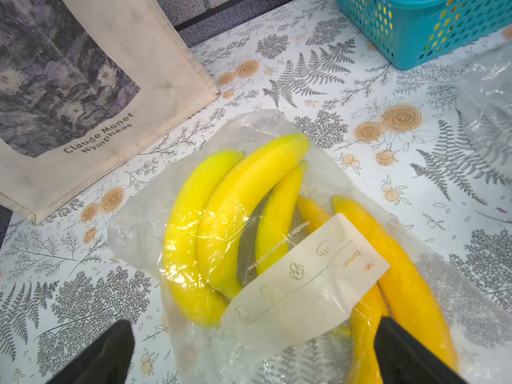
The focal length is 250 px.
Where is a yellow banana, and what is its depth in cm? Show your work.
Location: (277, 217)
Opposite edges: (262, 213), (291, 220)
Size in pixels = √((291 - 262)² + (220 - 213)²) = 30 px
True size ≈ 2.5 cm
Depth = focal length × true size / size in pixels = 250 × 2.5 / 30 = 20.8 cm
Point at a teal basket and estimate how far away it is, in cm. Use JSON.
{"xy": [417, 28], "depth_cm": 26.5}
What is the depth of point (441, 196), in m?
0.245
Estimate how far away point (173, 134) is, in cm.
40.3
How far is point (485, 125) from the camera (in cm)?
26.4
